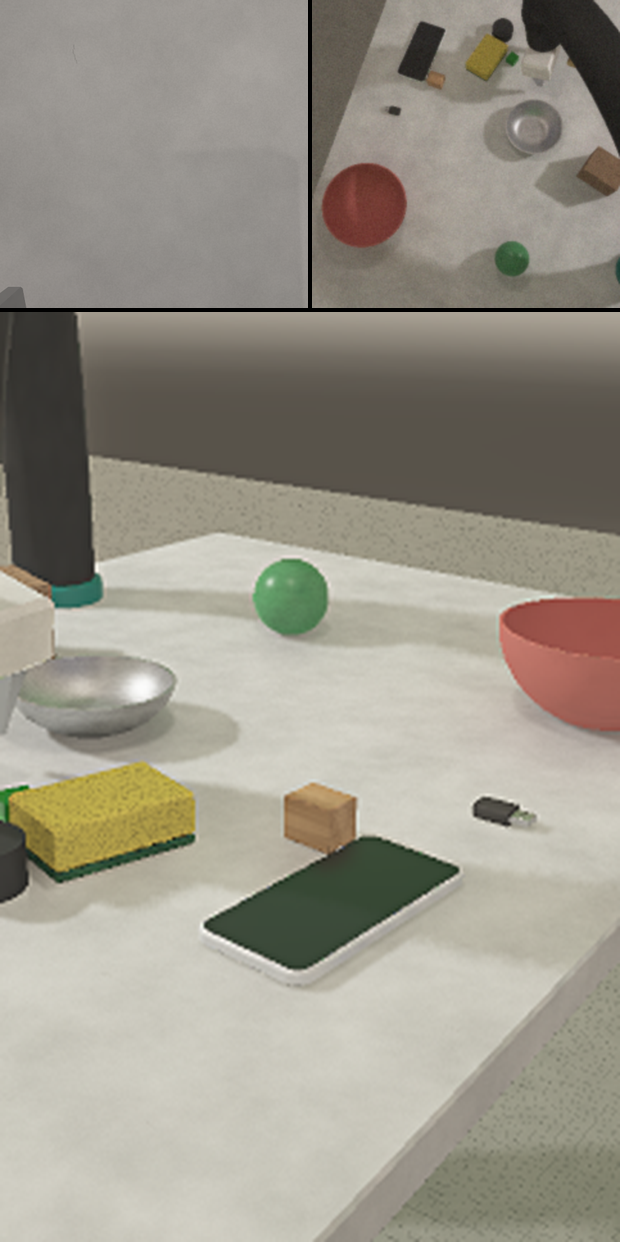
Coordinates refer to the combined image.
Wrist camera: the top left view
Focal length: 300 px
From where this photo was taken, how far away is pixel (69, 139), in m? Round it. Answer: 0.12
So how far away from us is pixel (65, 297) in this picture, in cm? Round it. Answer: 12
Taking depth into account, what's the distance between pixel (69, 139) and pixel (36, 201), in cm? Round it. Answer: 3
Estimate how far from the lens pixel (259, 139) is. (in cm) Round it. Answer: 12
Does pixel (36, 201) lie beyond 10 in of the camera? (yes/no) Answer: No.
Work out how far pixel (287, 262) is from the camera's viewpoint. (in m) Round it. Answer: 0.12
